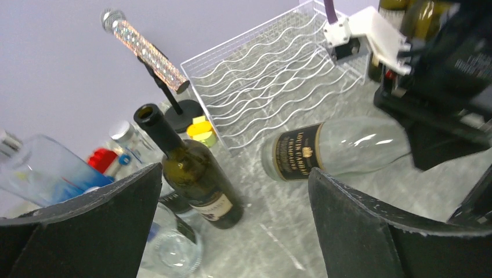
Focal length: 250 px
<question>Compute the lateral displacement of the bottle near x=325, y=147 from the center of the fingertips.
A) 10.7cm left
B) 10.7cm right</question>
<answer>B</answer>
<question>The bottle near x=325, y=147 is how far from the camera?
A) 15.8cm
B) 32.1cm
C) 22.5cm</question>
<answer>B</answer>
